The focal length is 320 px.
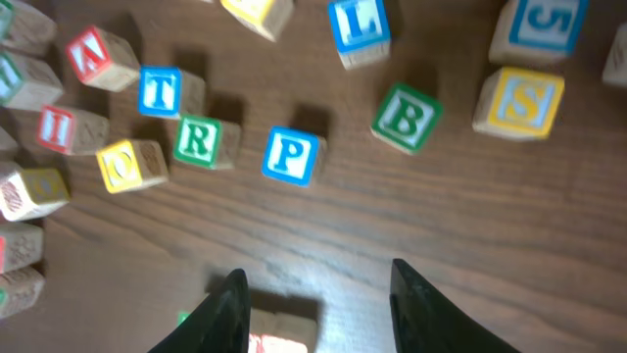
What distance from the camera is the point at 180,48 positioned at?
234 mm

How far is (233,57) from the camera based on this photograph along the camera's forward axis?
226 millimetres

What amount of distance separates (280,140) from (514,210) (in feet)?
0.486

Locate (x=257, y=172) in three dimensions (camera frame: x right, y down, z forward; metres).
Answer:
(-0.038, -0.002, 0.227)

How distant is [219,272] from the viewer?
23.8 cm

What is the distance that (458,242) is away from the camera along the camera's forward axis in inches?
7.88

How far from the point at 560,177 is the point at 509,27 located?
0.305 ft

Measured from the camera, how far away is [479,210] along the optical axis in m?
0.196

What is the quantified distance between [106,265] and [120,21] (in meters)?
0.196

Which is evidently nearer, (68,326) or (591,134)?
(591,134)

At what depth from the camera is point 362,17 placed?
17.6cm

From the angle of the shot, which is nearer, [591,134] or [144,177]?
[591,134]

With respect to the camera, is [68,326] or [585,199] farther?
[68,326]

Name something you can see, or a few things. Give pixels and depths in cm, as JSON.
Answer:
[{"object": "yellow-faced cube", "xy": [122, 166], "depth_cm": 21.6}, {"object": "pale cube", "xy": [281, 328], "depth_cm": 21.1}]

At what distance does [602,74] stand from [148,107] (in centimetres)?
27.4

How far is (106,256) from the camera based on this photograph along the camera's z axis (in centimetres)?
26.0

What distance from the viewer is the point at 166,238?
0.246m

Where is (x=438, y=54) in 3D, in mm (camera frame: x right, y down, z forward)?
(79, -75, 196)
